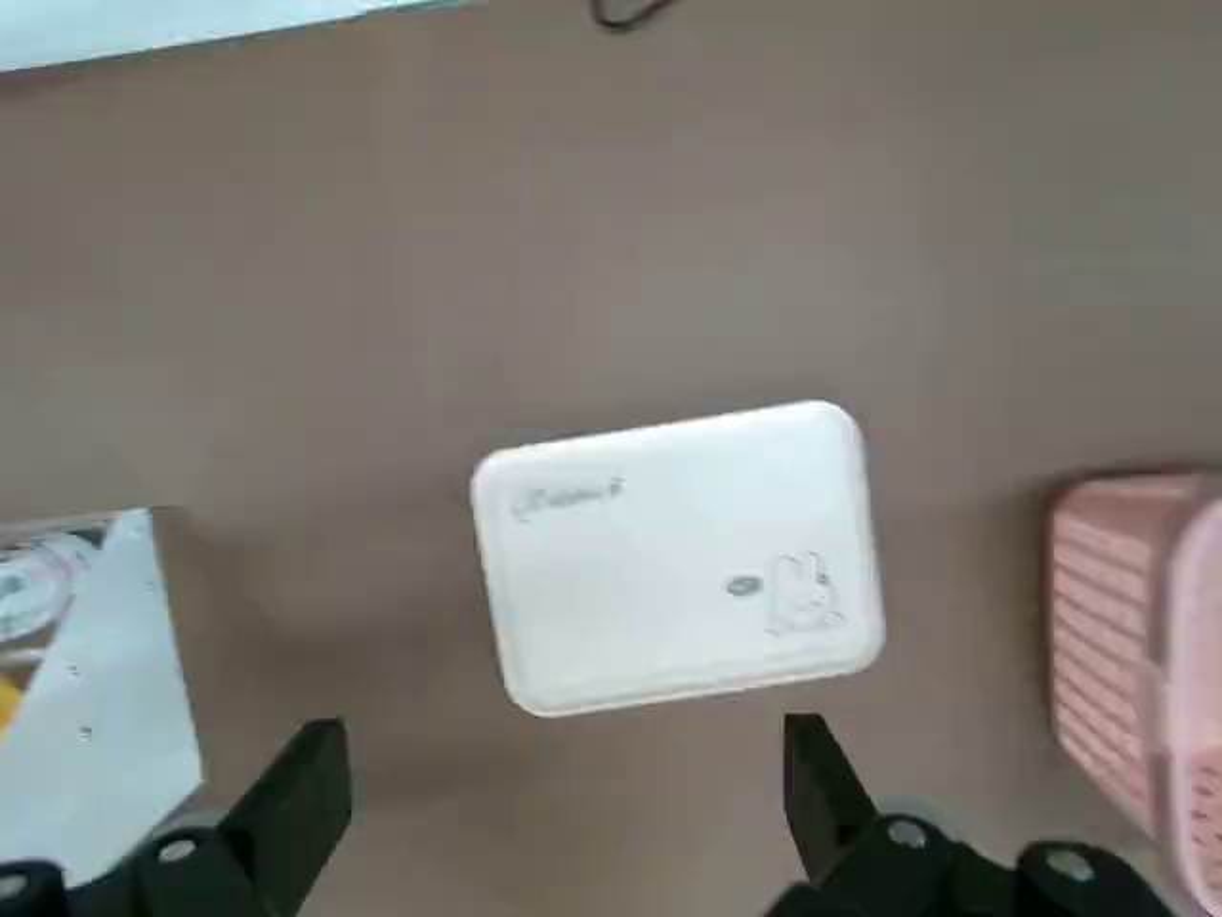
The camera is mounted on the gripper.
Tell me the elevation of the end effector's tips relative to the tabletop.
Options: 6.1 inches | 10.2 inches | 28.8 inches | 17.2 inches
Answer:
17.2 inches
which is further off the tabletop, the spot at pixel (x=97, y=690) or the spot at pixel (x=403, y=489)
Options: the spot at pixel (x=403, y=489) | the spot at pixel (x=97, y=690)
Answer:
the spot at pixel (x=97, y=690)
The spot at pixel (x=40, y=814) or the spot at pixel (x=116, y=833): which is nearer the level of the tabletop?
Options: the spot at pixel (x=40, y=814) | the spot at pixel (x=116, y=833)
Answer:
the spot at pixel (x=116, y=833)
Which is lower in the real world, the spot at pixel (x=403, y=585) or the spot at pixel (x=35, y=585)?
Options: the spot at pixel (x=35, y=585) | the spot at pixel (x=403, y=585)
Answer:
the spot at pixel (x=403, y=585)
